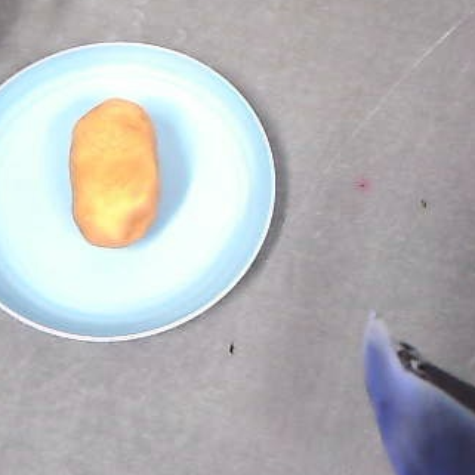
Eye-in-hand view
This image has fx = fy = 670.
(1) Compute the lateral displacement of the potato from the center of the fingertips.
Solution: left by 13 millimeters
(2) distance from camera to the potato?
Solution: 368 millimeters
